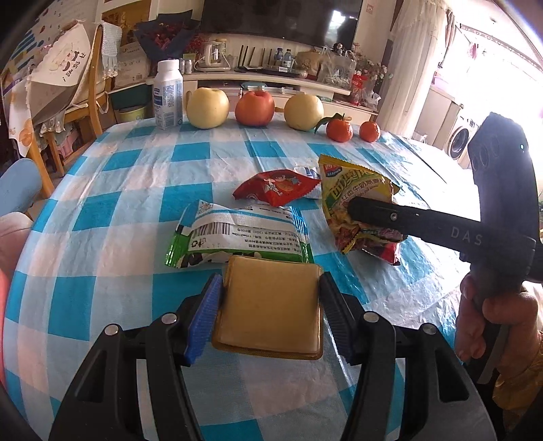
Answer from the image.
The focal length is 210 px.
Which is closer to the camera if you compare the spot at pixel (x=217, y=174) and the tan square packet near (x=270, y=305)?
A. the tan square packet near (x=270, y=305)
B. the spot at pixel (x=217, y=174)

A. the tan square packet near (x=270, y=305)

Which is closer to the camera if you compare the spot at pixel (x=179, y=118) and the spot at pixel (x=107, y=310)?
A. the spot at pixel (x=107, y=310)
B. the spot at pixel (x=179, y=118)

A. the spot at pixel (x=107, y=310)

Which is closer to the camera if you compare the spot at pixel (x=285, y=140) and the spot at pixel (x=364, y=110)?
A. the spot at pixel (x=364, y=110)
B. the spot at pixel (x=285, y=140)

B. the spot at pixel (x=285, y=140)

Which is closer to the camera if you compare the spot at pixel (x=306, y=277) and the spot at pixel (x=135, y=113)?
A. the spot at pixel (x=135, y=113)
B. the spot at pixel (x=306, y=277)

B. the spot at pixel (x=306, y=277)

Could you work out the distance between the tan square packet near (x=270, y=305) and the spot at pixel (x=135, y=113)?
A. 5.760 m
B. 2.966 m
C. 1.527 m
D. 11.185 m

C. 1.527 m

